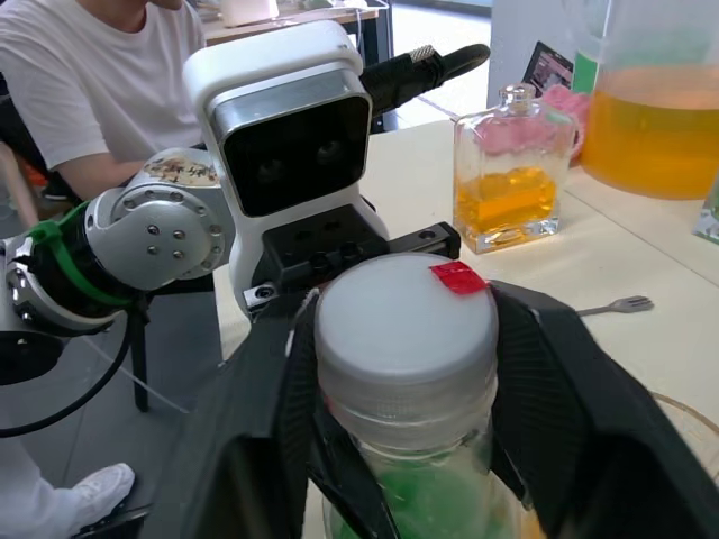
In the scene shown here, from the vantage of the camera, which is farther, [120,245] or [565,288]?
[565,288]

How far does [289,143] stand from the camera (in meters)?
0.113

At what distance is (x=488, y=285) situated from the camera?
92 mm

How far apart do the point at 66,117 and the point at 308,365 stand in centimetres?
90.5

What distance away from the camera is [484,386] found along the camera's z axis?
8.3cm

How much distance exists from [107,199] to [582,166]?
0.515 metres

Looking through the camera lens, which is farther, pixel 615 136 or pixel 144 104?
pixel 144 104

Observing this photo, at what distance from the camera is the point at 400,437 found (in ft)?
0.273

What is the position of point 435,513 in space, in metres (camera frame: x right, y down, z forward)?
(0.018, 0.057, 0.101)

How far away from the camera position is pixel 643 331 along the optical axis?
1.064 ft

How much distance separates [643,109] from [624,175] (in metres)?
0.070

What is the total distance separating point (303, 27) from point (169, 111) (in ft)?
3.126

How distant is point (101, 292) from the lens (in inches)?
8.98

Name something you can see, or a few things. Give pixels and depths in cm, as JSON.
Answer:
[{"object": "square bottle", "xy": [508, 180], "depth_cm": 39.0}, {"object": "seated person", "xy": [96, 84], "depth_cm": 81.6}]

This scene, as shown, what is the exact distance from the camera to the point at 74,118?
782 mm

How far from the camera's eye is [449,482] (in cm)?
9.7

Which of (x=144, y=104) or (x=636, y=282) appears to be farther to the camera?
(x=144, y=104)

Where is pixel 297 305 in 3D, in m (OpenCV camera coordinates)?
(-0.012, 0.008, 0.085)
